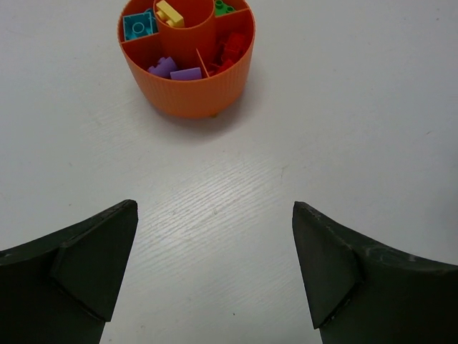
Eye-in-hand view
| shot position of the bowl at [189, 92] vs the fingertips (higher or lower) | Higher. |
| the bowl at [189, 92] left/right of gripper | Left. |
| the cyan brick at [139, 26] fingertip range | 257 millimeters. |
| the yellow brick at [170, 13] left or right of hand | Left. |
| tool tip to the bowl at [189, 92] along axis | 176 millimeters. |
